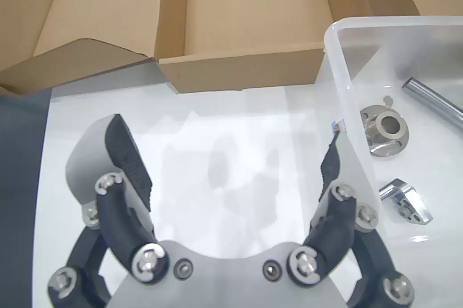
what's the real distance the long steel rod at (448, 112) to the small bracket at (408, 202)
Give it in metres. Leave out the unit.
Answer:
0.113
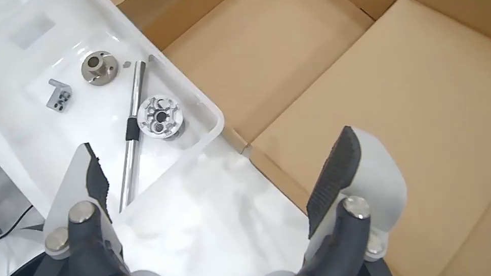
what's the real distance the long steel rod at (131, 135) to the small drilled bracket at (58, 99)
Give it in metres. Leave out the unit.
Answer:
0.126
